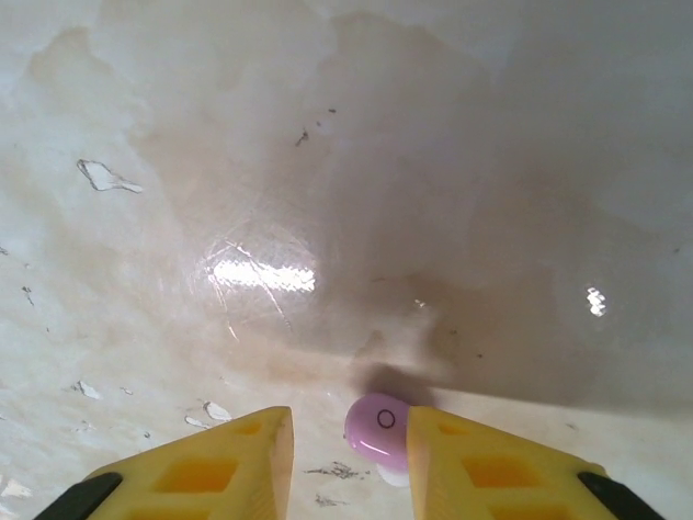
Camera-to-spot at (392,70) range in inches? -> 2.9
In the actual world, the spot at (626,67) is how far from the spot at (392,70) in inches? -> 1.4
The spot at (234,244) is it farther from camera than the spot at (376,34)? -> Yep.
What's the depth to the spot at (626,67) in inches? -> 2.6
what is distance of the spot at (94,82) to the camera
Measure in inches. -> 3.6
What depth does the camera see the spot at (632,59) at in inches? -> 2.6
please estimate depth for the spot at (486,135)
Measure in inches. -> 2.9
